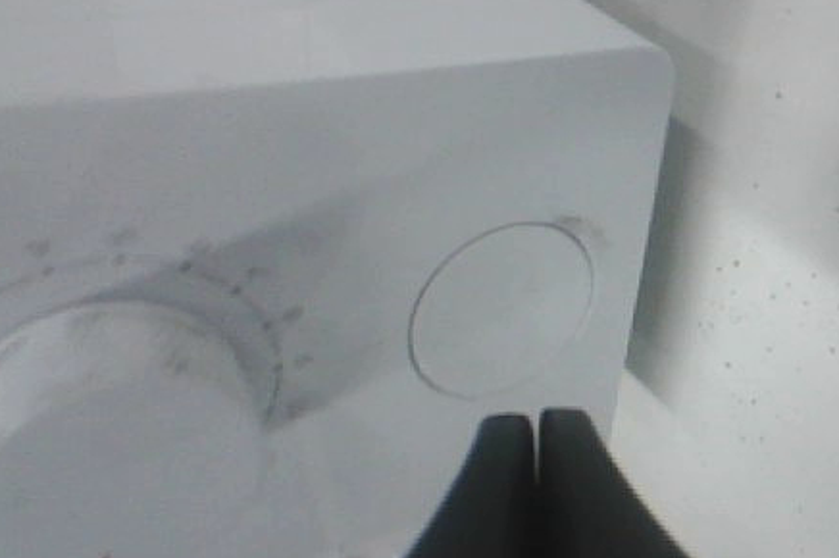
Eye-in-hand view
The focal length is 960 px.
| estimated width of the round button (centimeters) | 3.4 |
| camera-nearest of the round button and the knob | knob |
